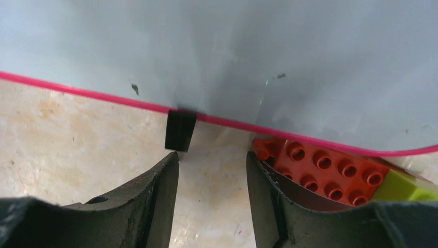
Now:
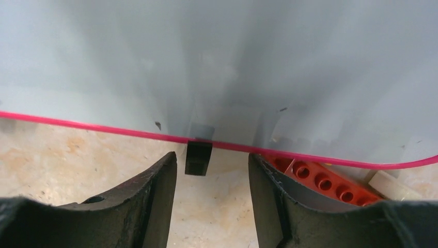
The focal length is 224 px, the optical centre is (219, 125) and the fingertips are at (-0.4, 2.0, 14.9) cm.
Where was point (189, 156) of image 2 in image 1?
[169, 127]
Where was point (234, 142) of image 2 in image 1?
[226, 115]
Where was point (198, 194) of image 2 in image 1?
[185, 169]
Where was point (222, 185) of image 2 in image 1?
[213, 161]
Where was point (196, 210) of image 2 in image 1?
[183, 186]
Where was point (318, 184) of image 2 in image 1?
[317, 162]
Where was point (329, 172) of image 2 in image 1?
[329, 149]
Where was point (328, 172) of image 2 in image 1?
[327, 149]
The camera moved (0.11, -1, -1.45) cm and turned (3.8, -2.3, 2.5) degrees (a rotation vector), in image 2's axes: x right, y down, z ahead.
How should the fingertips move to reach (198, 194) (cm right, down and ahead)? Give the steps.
In image 1: (185, 169)
Lens distortion: small
Without the rotation = (185, 169) rotated by (-3.8, 2.3, -2.5) degrees = (196, 186)
Disparity in y = 186 - 194 = -8 px, too small to triangulate
Depth ~ 16.8 cm
Right of the camera = (x - centre x) * depth / focal length = (198 - 219) * 16.8 / 224 = -1.6 cm
Down from the camera = (y - centre y) * depth / focal length = (194 - 125) * 16.8 / 224 = 5.2 cm
Offset = (right, down, depth) - fingertips = (-1.6, 5.2, 16.8) - (-0.4, 2.0, 14.9) = (-1.2, 3.2, 1.9) cm
Would the fingertips close on that exact spot? no
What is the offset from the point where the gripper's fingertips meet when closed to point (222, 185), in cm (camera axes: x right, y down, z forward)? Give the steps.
In image 1: (213, 161)
Lens distortion: small, but the shift is too small to rely on once the turn is undone
Depth ~ 16.6 cm
Right of the camera = (x - centre x) * depth / focal length = (222 - 219) * 16.6 / 224 = 0.2 cm
Down from the camera = (y - centre y) * depth / focal length = (185 - 125) * 16.6 / 224 = 4.4 cm
Offset = (right, down, depth) - fingertips = (0.2, 4.4, 16.6) - (-0.4, 2.0, 14.9) = (0.6, 2.4, 1.7) cm
Would the fingertips close on that exact spot? no
